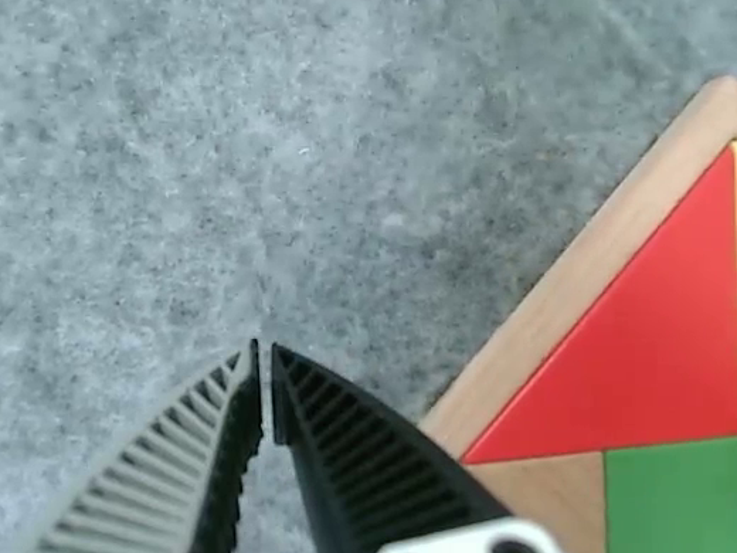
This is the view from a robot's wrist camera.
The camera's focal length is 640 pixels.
Depth to the surface at <301, 209>, please. I need it in inches. Answer: 5.8 inches
how far away is the surface at <152, 516> from the camera in this shot
I need it in inches. Answer: 3.3 inches
Estimate depth: the surface at <235, 460>. I need it in inches. Answer: 4.2 inches
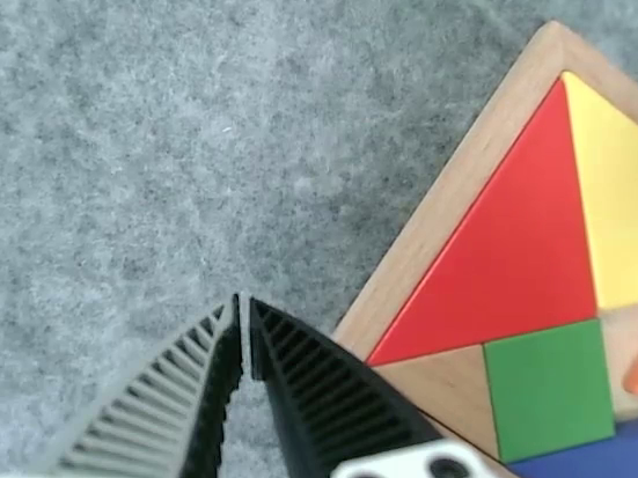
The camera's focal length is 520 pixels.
Depth to the grey carpet at pixel <109, 134>, please. I need it in inches. Answer: 5.6 inches
how far away is the surface at <237, 454> from the camera in this shot
I need it in inches. Answer: 5.9 inches
Estimate depth: the surface at <16, 374>. I need it in inches. Answer: 5.7 inches
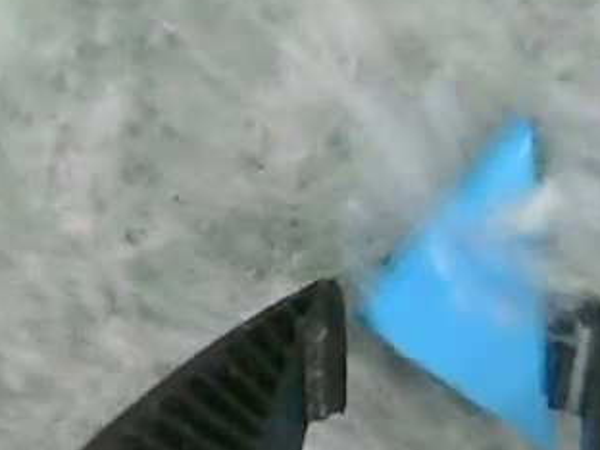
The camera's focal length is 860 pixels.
Depth to the blue triangle at pixel <462, 279>, please. I need it in inches. Answer: 4.5 inches
how far away is the surface at <250, 381> from the camera in this shot
I need it in inches. Answer: 4.3 inches
Estimate depth: the surface at <547, 256>. I need it in inches. Answer: 4.4 inches
